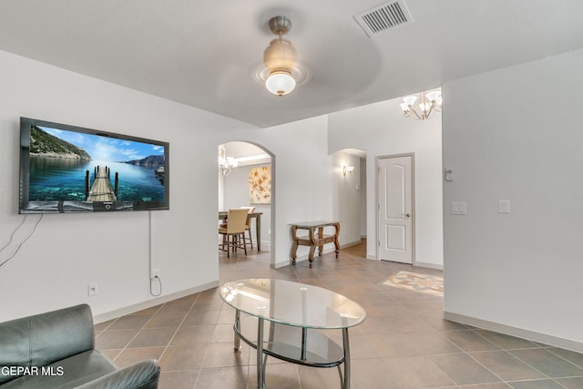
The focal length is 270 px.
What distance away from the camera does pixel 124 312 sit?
9.46ft

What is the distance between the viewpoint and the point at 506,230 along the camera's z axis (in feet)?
8.27

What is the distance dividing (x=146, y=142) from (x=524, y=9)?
11.2 feet

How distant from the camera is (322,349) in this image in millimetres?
1835

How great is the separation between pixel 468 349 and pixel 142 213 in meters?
3.43

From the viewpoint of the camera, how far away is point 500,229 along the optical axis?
8.35ft

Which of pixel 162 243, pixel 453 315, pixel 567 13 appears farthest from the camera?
pixel 162 243

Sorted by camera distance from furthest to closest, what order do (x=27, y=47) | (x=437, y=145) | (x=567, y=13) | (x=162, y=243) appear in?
(x=437, y=145)
(x=162, y=243)
(x=27, y=47)
(x=567, y=13)

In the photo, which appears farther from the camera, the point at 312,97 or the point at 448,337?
the point at 312,97

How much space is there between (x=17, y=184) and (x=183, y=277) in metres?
1.89

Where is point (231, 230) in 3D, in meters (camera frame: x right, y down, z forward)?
(-1.28, 0.78, 5.80)

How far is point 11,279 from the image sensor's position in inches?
87.7

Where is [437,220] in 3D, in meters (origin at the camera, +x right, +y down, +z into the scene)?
(2.59, 0.45, 4.79)

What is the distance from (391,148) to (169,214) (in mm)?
4171

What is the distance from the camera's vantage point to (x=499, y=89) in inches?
101

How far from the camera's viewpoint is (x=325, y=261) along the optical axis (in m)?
5.37

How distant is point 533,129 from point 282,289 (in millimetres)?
2639

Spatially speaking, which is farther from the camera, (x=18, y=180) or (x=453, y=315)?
(x=453, y=315)

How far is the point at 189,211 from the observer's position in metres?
3.54

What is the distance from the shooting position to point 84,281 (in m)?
2.61

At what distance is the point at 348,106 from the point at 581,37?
6.66 feet

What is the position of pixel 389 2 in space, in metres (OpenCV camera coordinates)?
(0.59, -1.16, 1.62)

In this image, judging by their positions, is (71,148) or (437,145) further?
(437,145)
